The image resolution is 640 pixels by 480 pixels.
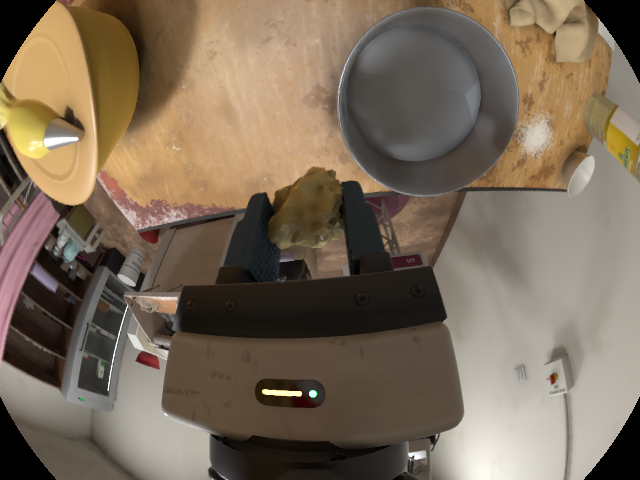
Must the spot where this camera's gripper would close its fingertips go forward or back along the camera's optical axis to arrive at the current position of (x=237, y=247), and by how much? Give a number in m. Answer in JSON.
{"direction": "back", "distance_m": 0.039}

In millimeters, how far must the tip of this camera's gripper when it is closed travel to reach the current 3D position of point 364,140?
142

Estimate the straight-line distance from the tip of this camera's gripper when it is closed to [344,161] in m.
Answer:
0.14

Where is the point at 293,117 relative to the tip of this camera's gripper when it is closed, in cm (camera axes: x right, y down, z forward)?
(-2.1, -11.3, 7.3)

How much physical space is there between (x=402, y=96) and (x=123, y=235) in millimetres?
2499

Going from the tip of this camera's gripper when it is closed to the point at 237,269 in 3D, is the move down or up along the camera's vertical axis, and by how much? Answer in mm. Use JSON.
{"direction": "down", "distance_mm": 30}

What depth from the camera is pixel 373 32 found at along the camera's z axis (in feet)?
0.34

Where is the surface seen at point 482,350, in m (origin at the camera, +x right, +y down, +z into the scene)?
(1.088, 0.740, 1.012)

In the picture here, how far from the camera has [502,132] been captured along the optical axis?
155 mm

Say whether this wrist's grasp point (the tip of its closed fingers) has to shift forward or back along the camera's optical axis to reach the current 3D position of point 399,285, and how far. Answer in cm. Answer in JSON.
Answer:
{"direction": "back", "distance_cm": 6.7}

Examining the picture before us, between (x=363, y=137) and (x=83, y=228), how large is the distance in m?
2.55

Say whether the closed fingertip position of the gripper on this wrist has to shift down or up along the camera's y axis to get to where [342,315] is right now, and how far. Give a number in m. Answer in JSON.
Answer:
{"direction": "down", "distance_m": 0.040}

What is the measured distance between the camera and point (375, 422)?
0.04m

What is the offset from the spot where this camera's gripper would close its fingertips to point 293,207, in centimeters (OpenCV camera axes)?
(-0.6, 0.2, -2.7)

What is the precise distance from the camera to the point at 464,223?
1282 millimetres

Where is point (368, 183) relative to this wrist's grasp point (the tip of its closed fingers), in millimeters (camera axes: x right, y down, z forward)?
(71, -57, 143)

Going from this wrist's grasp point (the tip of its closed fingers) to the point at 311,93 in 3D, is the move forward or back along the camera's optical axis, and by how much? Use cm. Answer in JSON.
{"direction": "forward", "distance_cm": 5.3}

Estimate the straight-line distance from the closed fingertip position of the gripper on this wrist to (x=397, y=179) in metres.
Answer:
0.14

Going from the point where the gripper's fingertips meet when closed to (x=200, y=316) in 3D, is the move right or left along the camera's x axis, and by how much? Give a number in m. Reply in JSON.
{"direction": "left", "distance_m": 0.035}

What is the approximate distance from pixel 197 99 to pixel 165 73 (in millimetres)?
55
